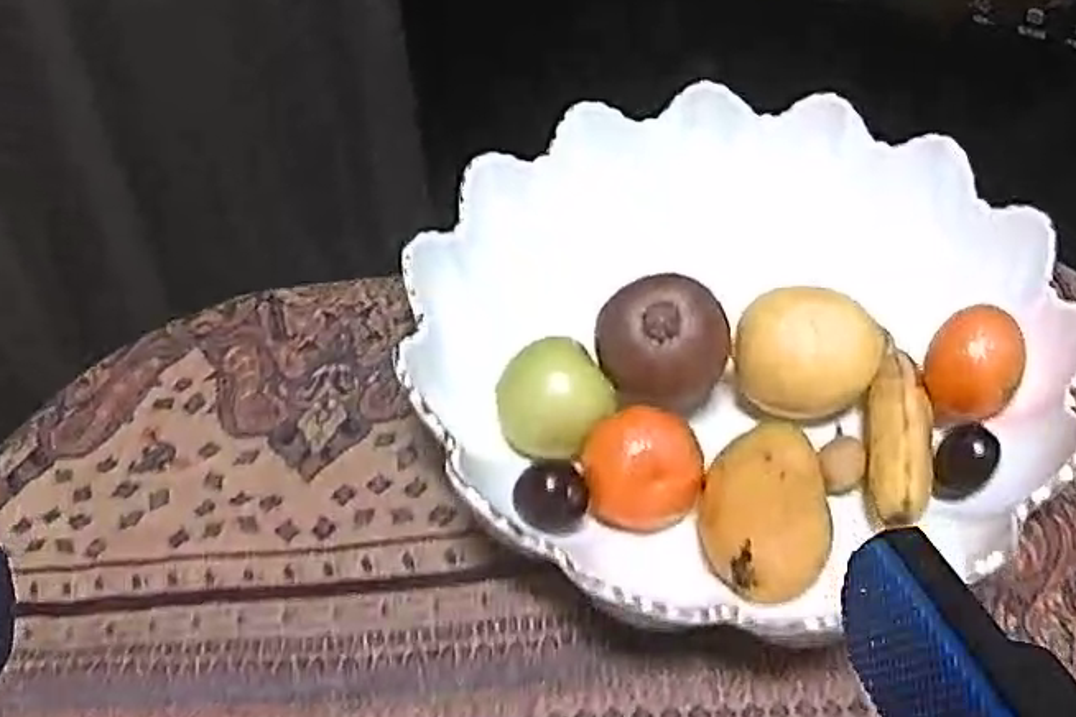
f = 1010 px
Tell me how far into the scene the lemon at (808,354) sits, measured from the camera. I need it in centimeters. Looks like 37.6 centimeters.
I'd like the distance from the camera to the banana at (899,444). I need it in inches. Close to 13.9 inches.
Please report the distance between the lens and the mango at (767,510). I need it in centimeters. Estimated at 33.7 centimeters.
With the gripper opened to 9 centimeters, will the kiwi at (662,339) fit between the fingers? yes
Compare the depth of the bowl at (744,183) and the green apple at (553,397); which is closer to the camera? The closer one is the green apple.
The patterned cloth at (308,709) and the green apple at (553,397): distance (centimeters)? Straight line: 15.1 centimeters.
